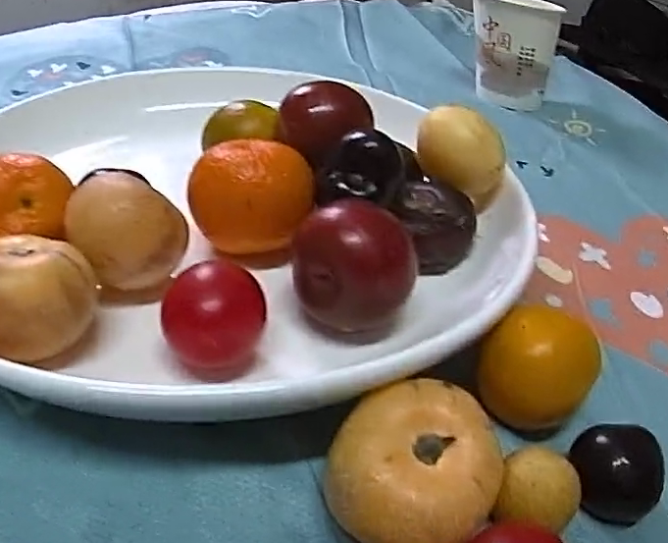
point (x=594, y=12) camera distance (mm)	1114
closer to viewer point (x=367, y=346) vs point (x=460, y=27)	point (x=367, y=346)
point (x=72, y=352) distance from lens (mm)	169
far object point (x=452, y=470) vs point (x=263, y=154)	point (x=263, y=154)
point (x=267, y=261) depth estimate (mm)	220
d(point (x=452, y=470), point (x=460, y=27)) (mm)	581
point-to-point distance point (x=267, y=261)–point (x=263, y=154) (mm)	39
